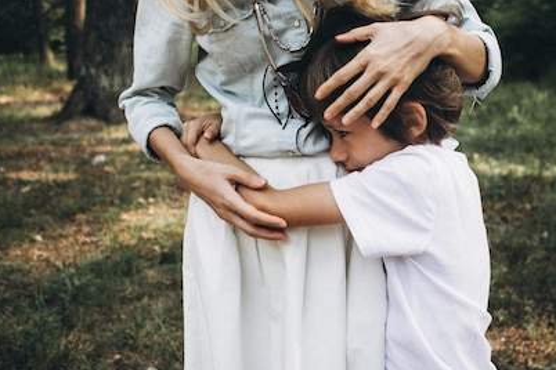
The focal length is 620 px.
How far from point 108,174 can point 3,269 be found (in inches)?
81.6

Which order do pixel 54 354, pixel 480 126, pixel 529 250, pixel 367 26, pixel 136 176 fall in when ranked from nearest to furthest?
1. pixel 367 26
2. pixel 54 354
3. pixel 529 250
4. pixel 136 176
5. pixel 480 126

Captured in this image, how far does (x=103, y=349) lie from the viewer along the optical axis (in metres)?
3.20

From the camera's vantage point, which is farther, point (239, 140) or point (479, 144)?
point (479, 144)

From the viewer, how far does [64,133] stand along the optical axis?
7820 mm

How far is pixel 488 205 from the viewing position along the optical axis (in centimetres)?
482

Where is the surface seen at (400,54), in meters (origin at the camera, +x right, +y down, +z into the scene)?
(0.25, -0.27, 1.25)

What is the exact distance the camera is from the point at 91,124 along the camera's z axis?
8145mm

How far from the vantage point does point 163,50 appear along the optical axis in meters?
1.53

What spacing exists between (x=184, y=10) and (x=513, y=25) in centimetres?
1194

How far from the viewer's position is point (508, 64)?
1240 centimetres

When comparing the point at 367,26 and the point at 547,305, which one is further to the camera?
the point at 547,305

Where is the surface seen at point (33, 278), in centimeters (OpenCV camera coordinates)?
(-148, 57, 395)

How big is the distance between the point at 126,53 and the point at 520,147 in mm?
4982

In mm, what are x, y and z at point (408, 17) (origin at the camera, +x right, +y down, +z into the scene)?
(298, -384, 1387)

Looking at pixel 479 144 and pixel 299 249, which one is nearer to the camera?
pixel 299 249

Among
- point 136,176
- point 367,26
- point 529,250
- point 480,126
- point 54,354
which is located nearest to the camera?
point 367,26

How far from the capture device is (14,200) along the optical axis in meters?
5.30

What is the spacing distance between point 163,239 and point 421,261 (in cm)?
331

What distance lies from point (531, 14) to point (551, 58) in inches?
39.7

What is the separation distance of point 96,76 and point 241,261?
7.28 metres

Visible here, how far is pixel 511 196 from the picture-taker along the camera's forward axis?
195 inches

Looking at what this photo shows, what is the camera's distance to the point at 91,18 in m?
8.03
